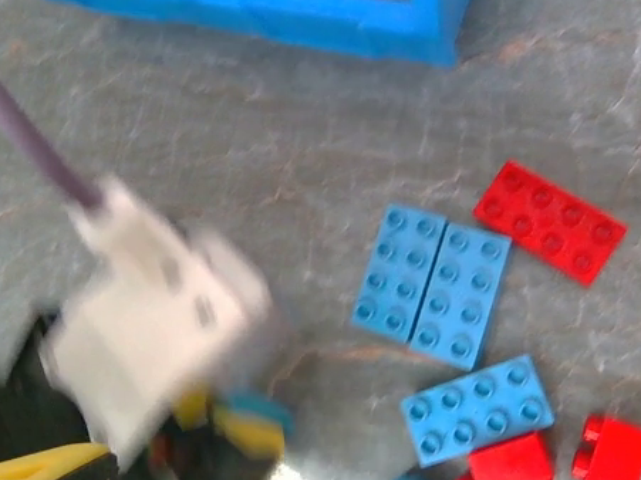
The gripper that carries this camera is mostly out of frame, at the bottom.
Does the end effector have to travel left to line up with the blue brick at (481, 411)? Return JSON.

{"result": false}

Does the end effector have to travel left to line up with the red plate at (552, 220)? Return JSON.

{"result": false}

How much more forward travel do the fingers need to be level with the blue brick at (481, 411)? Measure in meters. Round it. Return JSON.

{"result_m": 0.13}

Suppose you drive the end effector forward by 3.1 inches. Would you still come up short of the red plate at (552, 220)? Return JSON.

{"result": true}

